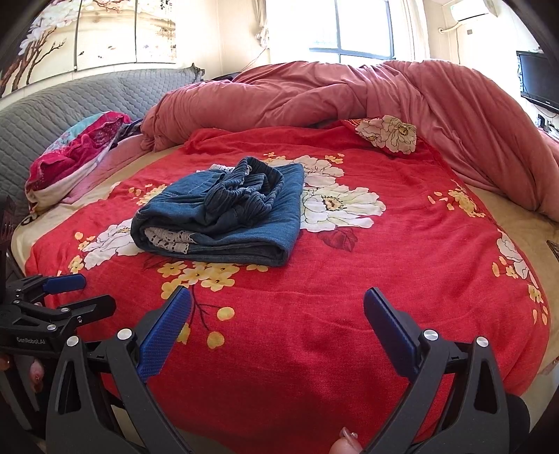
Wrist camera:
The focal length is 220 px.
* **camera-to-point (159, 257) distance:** 8.1 in
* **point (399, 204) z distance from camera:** 10.9 in
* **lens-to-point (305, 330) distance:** 5.0 in
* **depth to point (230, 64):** 90.0 in
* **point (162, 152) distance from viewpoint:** 30.0 in
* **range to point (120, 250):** 8.2 in
